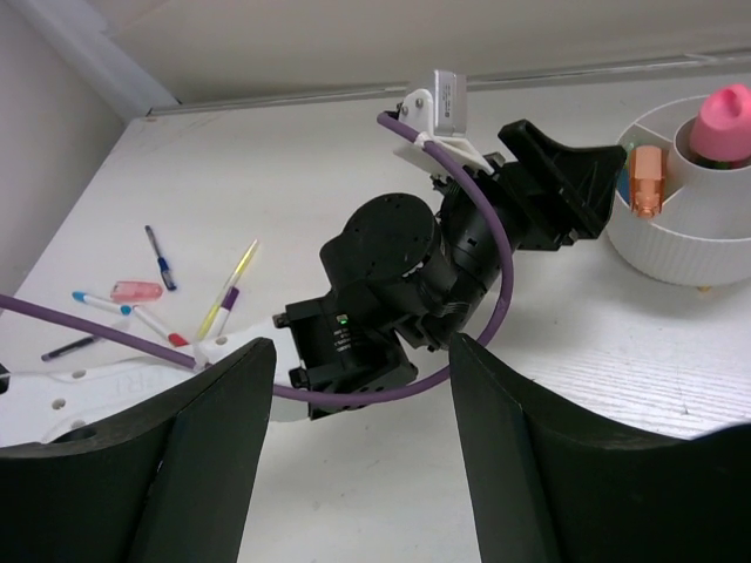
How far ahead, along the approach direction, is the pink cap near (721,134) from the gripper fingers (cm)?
Something like 19.6 centimeters.

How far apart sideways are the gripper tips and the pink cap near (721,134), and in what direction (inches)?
Close to 9.4 inches to the right.

